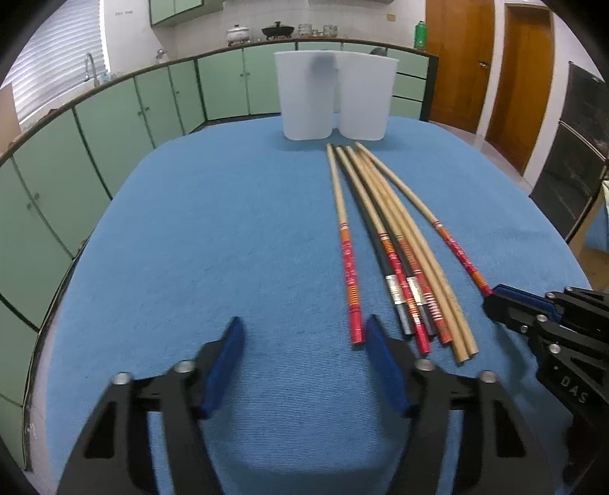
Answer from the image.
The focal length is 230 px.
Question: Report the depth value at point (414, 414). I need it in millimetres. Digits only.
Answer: 58

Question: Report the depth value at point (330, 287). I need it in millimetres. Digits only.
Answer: 137

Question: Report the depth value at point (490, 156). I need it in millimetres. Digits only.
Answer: 1524

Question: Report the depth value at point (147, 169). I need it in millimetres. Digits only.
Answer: 262

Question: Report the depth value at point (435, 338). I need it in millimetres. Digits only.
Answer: 113

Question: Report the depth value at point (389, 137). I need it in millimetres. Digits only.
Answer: 291

